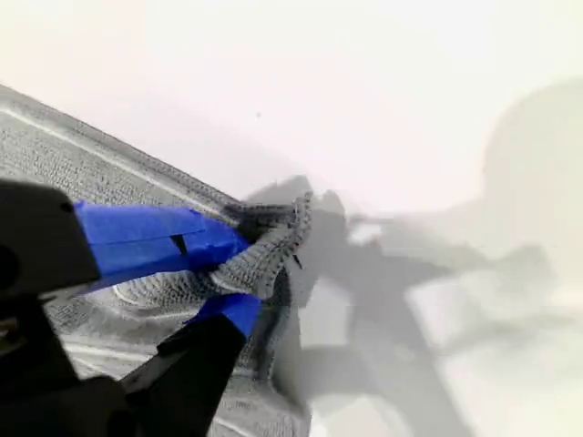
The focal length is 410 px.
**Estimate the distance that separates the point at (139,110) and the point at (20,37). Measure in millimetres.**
48

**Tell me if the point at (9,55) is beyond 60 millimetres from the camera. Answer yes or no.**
yes

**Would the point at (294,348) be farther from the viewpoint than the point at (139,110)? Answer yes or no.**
yes

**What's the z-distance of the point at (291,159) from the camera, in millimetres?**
120

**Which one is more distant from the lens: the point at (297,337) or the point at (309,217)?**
point at (297,337)

